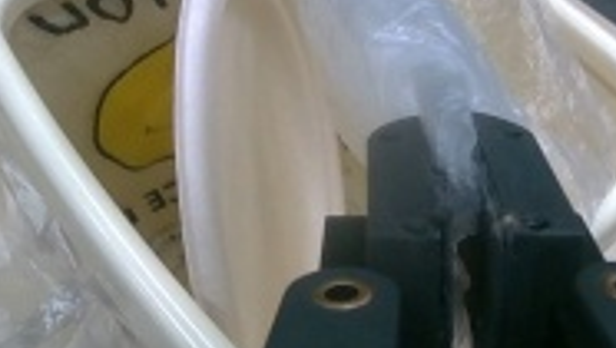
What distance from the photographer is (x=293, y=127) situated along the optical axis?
265 millimetres

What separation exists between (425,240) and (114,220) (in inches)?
3.63

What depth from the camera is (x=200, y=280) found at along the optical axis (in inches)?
5.93

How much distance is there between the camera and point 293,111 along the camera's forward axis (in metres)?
0.27

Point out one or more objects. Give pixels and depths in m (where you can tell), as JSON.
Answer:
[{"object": "white plate", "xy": [246, 124]}, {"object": "bin", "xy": [173, 306], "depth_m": 0.143}, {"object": "plastic bag", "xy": [405, 24]}]

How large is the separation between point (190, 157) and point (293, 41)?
12.3cm

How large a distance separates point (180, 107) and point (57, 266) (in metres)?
0.07

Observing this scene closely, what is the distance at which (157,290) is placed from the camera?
5.74 inches

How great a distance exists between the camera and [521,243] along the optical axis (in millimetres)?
76

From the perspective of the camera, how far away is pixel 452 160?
9.7 centimetres

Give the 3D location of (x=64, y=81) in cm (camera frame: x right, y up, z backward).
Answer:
(-7.7, 3.0, -23.7)

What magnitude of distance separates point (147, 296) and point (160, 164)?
0.15 meters

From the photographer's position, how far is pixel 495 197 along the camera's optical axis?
8.3 centimetres

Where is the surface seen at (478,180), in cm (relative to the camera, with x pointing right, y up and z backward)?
(2.2, -0.1, -9.2)

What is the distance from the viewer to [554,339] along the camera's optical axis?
7.9 cm
